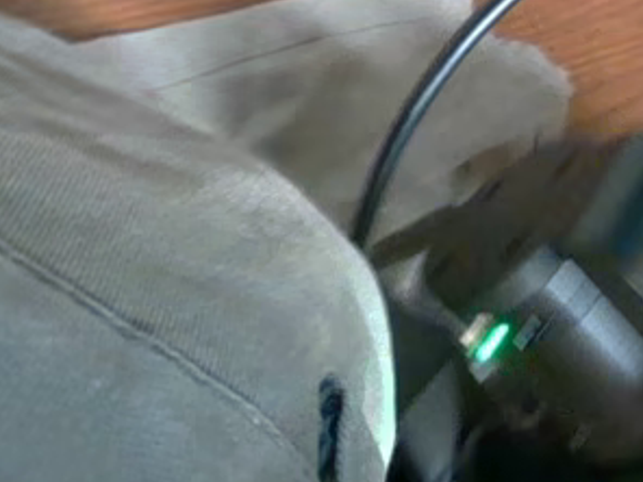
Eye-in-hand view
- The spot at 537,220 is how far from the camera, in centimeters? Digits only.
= 15.5
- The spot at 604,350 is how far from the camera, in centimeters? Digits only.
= 15.3
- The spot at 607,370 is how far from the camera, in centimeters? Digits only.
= 15.7
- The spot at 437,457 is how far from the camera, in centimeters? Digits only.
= 23.4
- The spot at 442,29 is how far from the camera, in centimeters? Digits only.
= 40.4
